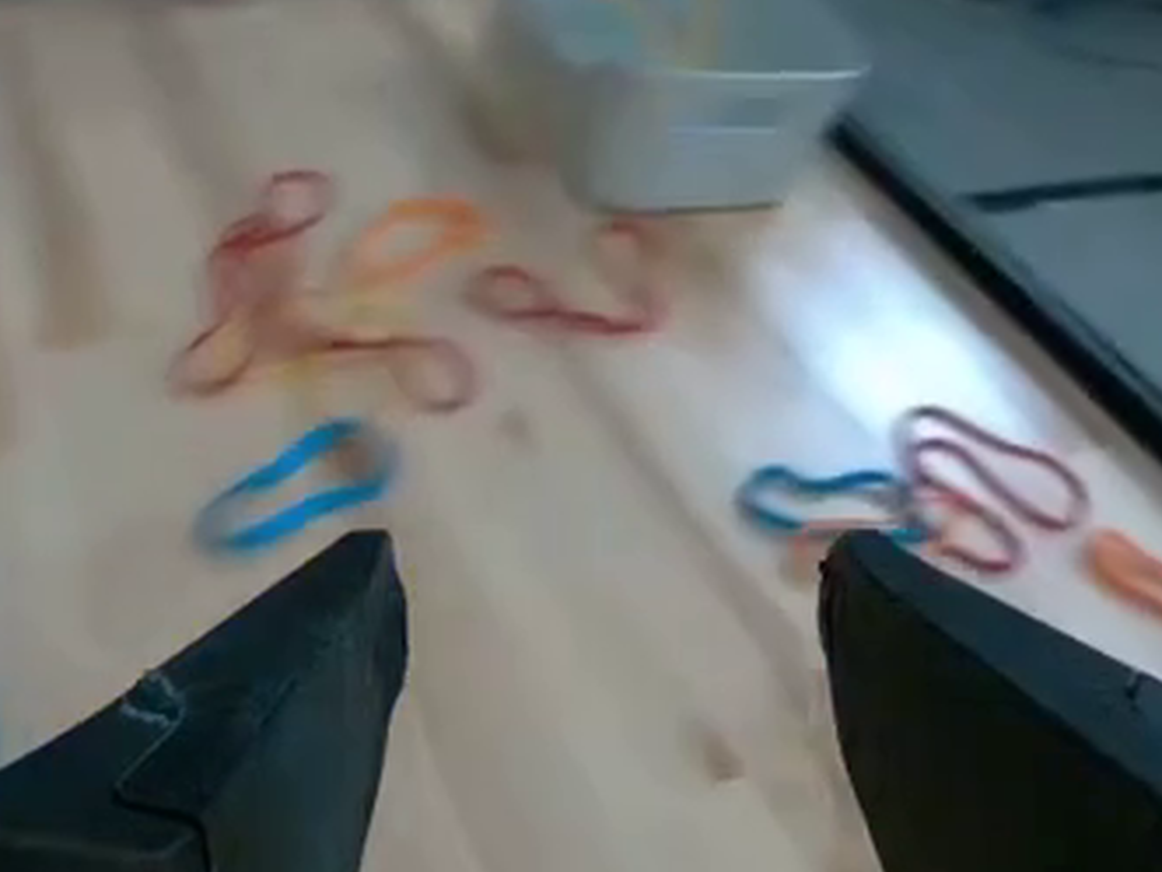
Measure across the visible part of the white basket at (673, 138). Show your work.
True size ≈ 19.1 cm
Opposite edges: (495, 49), (859, 49)
Size in pixels = 859 - 495 = 364 px
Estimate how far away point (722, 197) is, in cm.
57.2
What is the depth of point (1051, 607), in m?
0.431
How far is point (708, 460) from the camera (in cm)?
45.0
